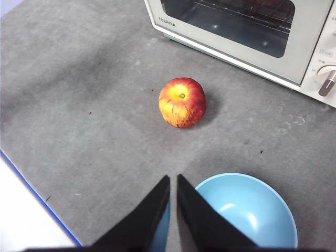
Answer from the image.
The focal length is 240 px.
Operator: Report fingertip-to-bowl at [246, 210] range. (Unit: centimeters) Round it.
Robot: 22 centimetres
Operator: left or right of the gripper, the apple at [182, 102]?
Robot: right
Operator: Is the apple at [182, 102] beyond where the jaws end up after a 9 centimetres advance along their pointing direction? Answer yes or no.
Robot: yes
